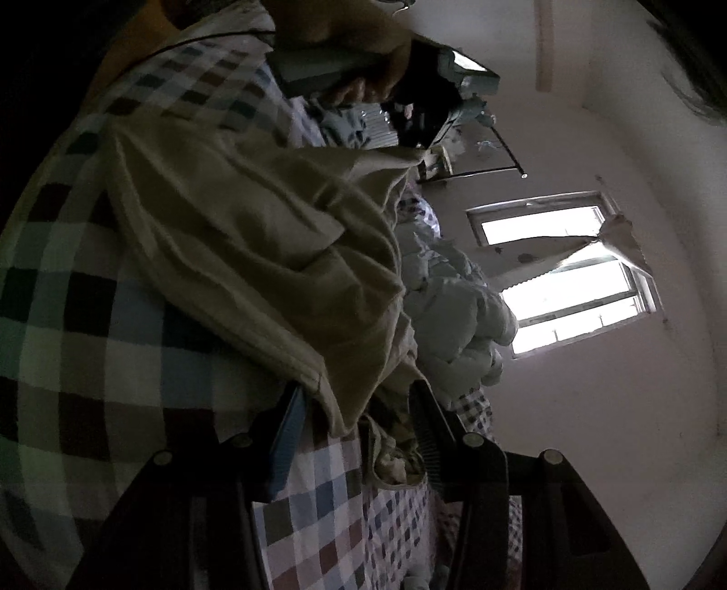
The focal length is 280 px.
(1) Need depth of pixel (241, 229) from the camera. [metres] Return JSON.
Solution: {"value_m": 0.12}
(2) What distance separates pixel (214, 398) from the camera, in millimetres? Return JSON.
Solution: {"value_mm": 111}
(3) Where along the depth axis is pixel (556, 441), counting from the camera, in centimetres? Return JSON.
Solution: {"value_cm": 107}
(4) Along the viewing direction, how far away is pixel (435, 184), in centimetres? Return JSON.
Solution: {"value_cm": 169}
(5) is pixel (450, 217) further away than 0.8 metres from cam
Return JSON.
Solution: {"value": true}
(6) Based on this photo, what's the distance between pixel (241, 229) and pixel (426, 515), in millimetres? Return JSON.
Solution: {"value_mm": 766}
